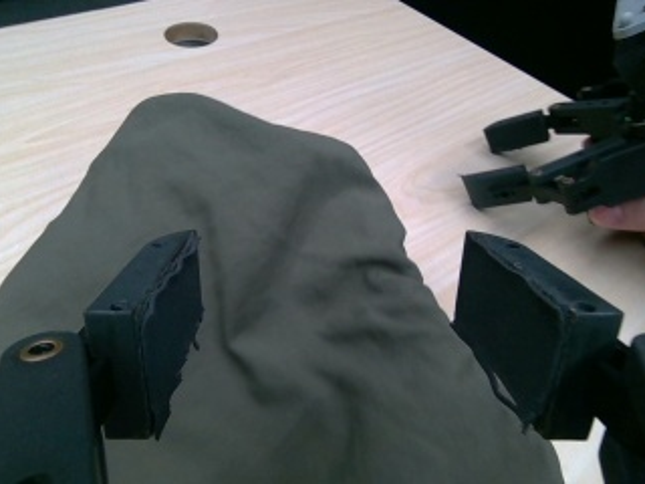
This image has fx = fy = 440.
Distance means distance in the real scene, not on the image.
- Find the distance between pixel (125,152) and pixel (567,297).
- Roughly 15.3 centimeters.
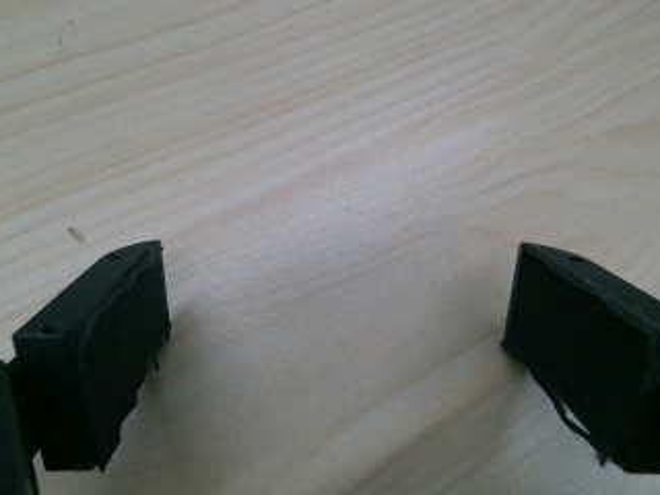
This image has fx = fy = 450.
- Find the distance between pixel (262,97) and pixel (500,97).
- Roughly 7.4 centimeters.
